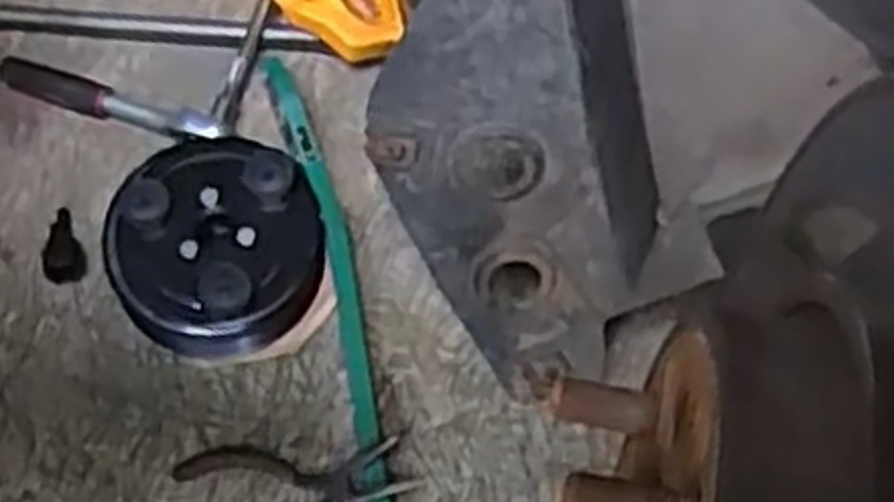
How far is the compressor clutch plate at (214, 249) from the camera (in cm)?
66.8
